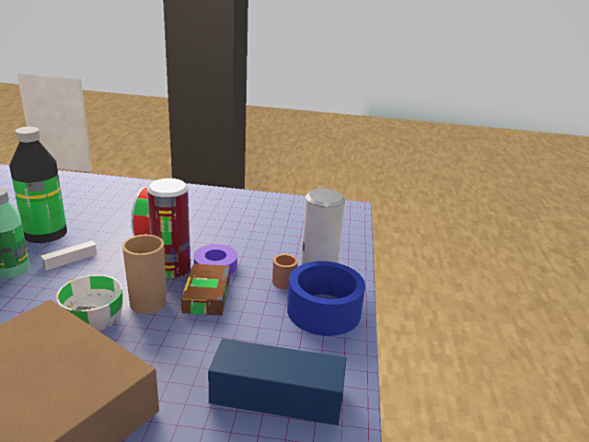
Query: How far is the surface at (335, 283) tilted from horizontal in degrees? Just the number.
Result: 90
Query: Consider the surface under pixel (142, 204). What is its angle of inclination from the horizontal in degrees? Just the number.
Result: 41
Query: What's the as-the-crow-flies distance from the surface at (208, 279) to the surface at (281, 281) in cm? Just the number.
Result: 10
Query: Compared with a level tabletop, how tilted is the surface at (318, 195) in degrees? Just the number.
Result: 1
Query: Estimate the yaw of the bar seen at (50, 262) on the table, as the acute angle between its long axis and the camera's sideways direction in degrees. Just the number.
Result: 42
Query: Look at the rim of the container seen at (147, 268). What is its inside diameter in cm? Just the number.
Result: 4
